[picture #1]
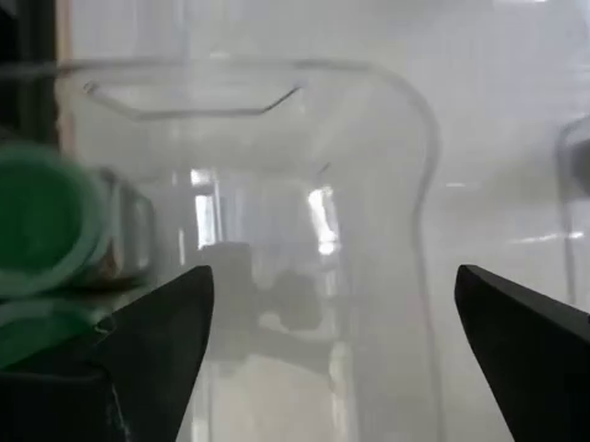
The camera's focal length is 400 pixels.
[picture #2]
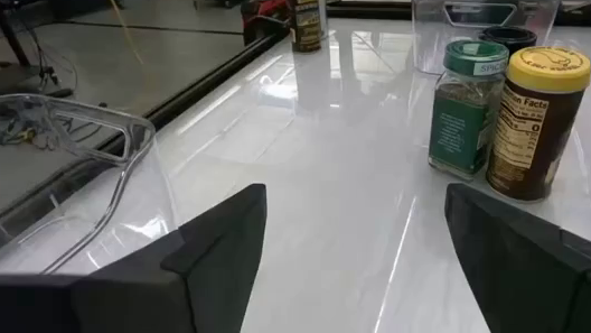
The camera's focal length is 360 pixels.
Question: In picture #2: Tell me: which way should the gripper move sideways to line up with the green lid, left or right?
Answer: Right

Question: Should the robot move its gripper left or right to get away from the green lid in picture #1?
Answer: Right

